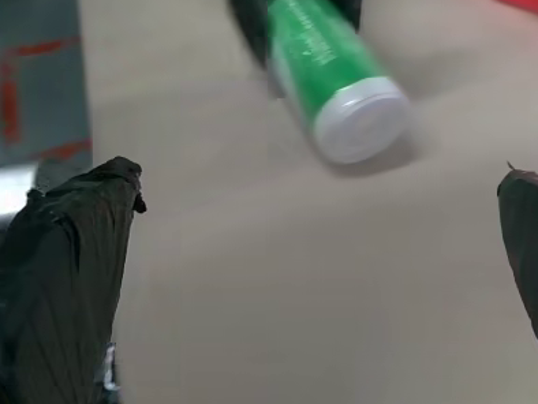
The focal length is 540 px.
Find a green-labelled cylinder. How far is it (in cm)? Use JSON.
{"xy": [351, 105], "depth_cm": 24.9}
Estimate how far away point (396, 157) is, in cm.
28.3
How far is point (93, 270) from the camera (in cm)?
7.7
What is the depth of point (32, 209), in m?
0.074
